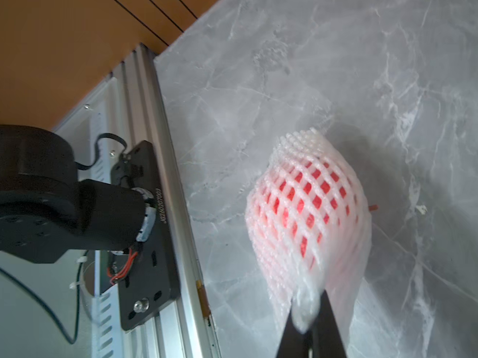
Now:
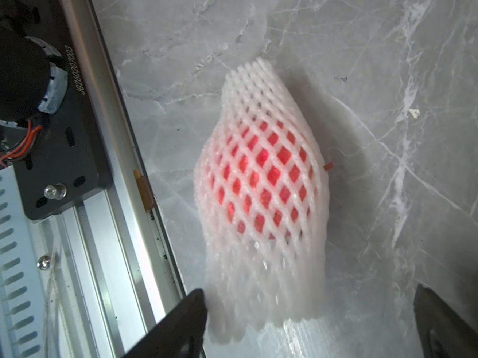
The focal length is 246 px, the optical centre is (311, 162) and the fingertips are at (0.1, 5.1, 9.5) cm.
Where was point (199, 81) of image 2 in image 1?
[241, 202]
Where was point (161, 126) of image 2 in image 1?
[215, 242]
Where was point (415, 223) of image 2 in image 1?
[444, 328]
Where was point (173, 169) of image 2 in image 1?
[222, 279]
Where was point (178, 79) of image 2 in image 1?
[227, 203]
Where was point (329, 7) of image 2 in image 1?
[334, 129]
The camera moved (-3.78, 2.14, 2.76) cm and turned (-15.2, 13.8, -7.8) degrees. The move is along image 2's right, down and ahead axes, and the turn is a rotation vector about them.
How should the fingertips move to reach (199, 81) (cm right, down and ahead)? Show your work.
In image 1: (241, 202)
Lens distortion: small, but non-square pixels can throw off triangulation
Depth ≈ 19.4 cm
Right of the camera ≈ -8.8 cm
Down from the camera ≈ -6.0 cm
Offset = (right, down, depth) - fingertips = (-8.8, -6.0, 19.4) - (0.1, 5.1, 9.5) = (-8.9, -11.1, 9.9) cm
If I closed now, would that point be between the fingertips? no
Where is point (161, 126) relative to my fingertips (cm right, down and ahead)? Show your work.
In image 1: (215, 242)
Lens distortion: small, but non-square pixels can throw off triangulation
Depth ≈ 19.4 cm
Right of the camera ≈ -11.8 cm
Down from the camera ≈ -2.6 cm
Offset = (right, down, depth) - fingertips = (-11.8, -2.6, 19.4) - (0.1, 5.1, 9.5) = (-11.9, -7.7, 9.9) cm
If I closed now, would that point be between the fingertips? no
